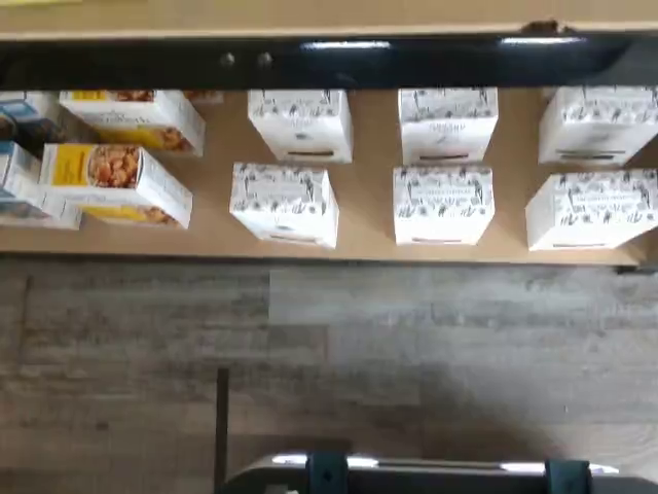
(1) Quick one: depth of the spot at pixel (x=389, y=162)? Report lengths in centimetres. Leave out the unit.
Solution: 97.6
(2) In this photo, does the spot at pixel (x=135, y=440) lie less than 200 cm from the point the shot was taken from? (yes/no)
Solution: yes
(3) Tell which is farther away: the spot at pixel (x=194, y=20) or the spot at pixel (x=564, y=365).
Solution: spot at pixel (x=564, y=365)
